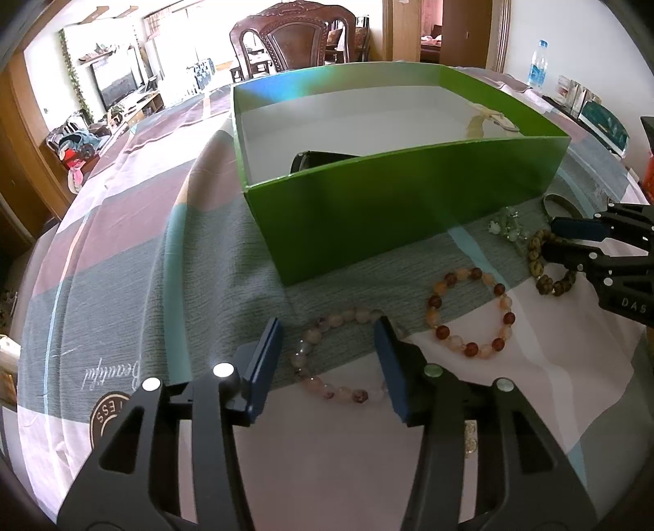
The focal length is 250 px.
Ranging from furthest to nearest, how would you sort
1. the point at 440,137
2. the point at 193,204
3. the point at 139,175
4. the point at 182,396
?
the point at 139,175 > the point at 440,137 > the point at 193,204 > the point at 182,396

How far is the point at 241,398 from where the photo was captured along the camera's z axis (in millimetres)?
65

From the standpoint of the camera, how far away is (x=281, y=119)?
0.246 m

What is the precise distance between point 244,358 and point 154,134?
0.477 m

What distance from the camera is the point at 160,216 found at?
19.9 cm

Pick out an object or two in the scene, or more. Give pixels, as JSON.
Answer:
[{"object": "pink bracelet", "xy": [327, 360]}]

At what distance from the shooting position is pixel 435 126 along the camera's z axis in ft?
0.826

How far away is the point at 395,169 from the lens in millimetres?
101

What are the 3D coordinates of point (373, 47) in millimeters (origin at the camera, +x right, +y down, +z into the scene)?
(420, -1934, 1662)

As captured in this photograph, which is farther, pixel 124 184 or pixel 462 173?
pixel 124 184

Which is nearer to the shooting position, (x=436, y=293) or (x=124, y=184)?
(x=436, y=293)

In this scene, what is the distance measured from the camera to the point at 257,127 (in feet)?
0.800

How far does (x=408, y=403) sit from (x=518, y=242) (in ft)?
0.510

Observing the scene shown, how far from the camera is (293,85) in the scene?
0.220 metres

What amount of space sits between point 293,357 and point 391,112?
0.980 ft

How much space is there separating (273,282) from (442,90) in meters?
0.333

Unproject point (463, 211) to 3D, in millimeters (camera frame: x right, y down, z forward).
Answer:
(91, -31, 149)

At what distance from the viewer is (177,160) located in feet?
0.859
